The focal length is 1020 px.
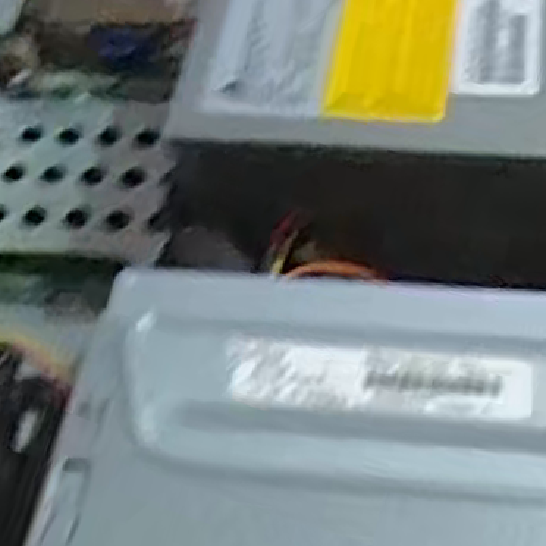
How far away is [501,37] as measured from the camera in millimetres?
301

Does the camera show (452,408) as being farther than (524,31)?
No

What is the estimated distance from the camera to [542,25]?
300mm

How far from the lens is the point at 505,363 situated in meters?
0.245

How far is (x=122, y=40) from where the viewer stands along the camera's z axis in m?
0.426

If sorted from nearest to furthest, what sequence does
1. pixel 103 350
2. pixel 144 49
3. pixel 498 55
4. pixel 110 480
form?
pixel 110 480 < pixel 103 350 < pixel 498 55 < pixel 144 49

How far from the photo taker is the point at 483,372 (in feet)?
0.801

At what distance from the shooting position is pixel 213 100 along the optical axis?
0.991 feet

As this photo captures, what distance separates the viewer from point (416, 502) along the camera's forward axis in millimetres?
224

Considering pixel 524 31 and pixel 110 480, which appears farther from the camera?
pixel 524 31

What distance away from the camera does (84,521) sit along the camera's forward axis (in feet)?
0.771

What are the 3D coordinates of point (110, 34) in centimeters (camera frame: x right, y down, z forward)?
(-6.5, -9.7, 42.6)

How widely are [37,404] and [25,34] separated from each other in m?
0.203

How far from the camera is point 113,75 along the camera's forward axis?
1.421ft

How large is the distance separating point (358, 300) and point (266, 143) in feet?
0.187

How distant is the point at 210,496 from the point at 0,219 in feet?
0.629

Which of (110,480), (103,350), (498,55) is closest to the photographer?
(110,480)

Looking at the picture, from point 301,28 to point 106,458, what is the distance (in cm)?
14.6

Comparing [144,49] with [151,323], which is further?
[144,49]

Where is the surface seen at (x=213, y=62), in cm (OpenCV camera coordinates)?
(-1.7, -6.3, 30.8)

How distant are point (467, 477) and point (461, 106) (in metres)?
0.112

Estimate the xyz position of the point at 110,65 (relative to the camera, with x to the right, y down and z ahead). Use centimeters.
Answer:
(-6.6, -8.6, 43.2)
